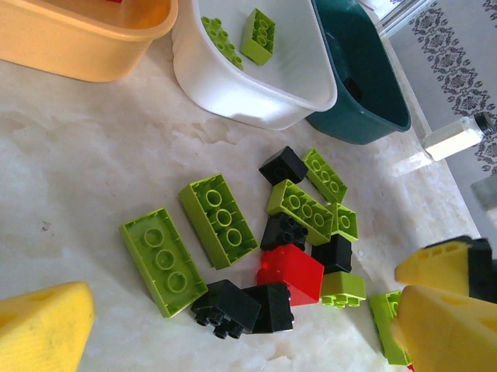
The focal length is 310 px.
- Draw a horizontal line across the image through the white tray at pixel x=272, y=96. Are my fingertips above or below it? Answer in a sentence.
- In the image, the fingertips are below the white tray at pixel x=272, y=96.
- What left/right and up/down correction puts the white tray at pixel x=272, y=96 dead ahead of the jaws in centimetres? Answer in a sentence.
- The end effector points straight at the white tray at pixel x=272, y=96 after shifting 2.2 centimetres right and 3.0 centimetres up.
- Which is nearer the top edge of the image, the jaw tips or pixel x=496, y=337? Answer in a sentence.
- The jaw tips are nearer the top of the image than pixel x=496, y=337.
